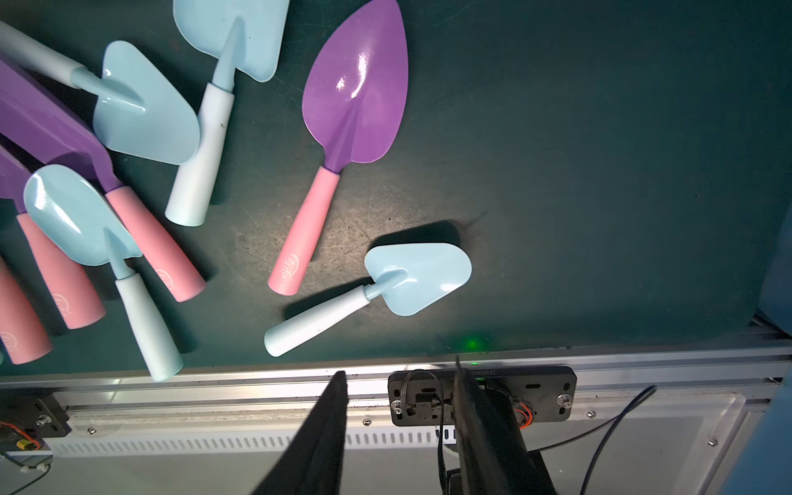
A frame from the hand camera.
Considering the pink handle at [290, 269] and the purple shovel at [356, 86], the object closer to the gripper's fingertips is the pink handle.
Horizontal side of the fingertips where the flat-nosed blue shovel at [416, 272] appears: right
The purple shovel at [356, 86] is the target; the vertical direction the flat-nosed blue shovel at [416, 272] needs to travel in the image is up.
